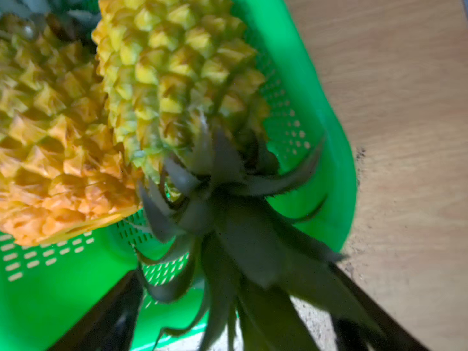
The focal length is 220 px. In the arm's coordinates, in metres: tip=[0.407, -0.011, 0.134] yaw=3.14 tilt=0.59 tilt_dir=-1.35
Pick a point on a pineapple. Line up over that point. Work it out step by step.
Pineapple: pixel (176, 57)
Going straight down, the gripper lands at: (229, 279)
Error right in the image ≈ -0.023 m
Error up in the image ≈ 0.093 m
Image right, in the arm's axes = (cos(yaw), sin(yaw)) = (cos(3.14), sin(3.14)) = (-1.000, 0.002)
Image up, in the arm's axes = (-sin(yaw), cos(yaw)) = (-0.002, -1.000)
Move = error right × image right + error up × image up = -0.023 × (-1.000, 0.002) + 0.093 × (-0.002, -1.000) = (0.023, -0.093) m
Goal = tip + move = (0.407, -0.011) + (0.023, -0.093) = (0.430, -0.104) m
Distance to move = √(0.023² + (-0.093)²) = 0.096 m
Already lined up (within 0.02 m)? 0.096 ≥ 0.02, so no
